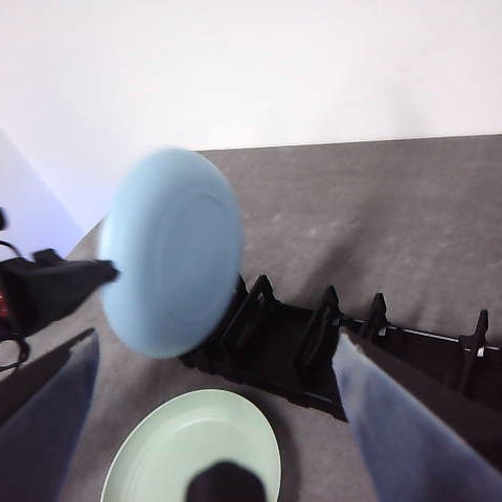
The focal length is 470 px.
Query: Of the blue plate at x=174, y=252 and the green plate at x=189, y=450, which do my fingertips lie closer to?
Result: The blue plate.
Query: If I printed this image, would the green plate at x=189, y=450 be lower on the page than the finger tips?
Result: Yes.
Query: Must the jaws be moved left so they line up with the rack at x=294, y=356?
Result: No.
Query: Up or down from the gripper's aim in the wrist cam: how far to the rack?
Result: Down: 212 millimeters.
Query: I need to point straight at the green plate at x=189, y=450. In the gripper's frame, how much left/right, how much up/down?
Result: Left: 31 millimeters and down: 326 millimeters.
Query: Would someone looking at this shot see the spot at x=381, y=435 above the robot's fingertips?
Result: No.
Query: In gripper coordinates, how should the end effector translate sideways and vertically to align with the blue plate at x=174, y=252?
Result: Left: 38 millimeters and down: 77 millimeters.
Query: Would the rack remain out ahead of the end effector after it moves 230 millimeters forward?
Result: Yes.
